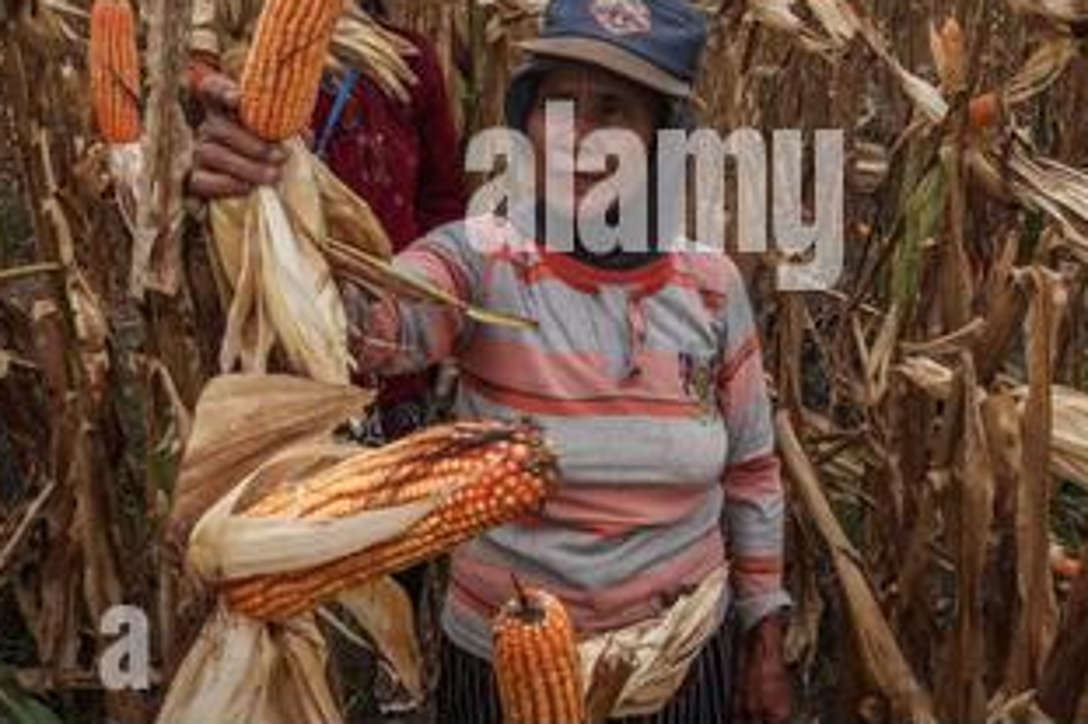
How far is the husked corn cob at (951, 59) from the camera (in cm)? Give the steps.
Endpoints: (945, 16), (956, 93)
True span ≈ 12.2 cm
Apparent span = sqrt((956 - 945)^2 + (93 - 16)^2) = 78 px
Focal length ≈ 1490 px
Distance = focal length * true span / apparent span = 1490 * 12.2 / 78 = 233.1 cm
